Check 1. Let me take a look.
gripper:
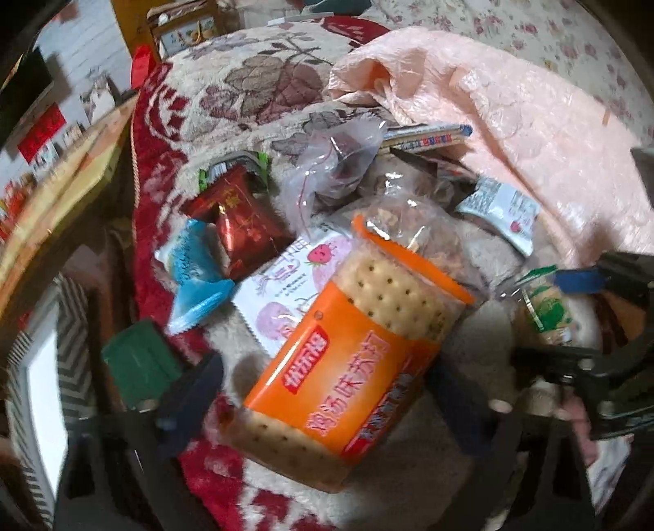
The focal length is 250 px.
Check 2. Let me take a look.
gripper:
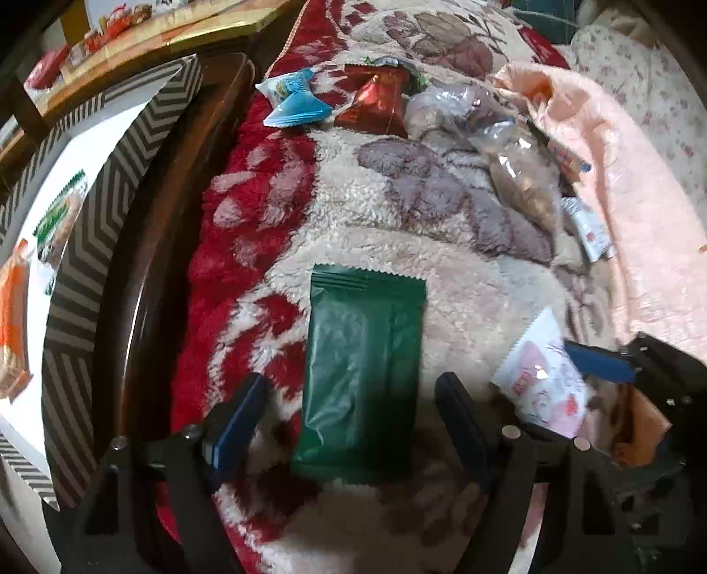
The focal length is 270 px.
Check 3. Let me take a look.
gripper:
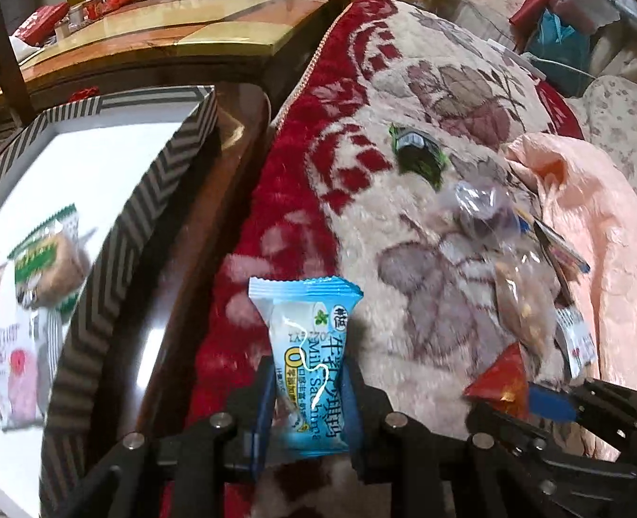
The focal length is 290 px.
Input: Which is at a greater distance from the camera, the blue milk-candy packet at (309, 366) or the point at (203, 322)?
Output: point at (203, 322)
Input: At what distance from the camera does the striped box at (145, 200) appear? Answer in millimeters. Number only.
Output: 137
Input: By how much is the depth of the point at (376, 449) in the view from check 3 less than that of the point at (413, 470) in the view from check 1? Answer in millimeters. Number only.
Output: 29
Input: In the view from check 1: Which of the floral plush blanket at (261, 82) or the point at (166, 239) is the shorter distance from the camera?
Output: point at (166, 239)
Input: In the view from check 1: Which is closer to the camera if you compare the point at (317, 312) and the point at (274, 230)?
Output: point at (317, 312)
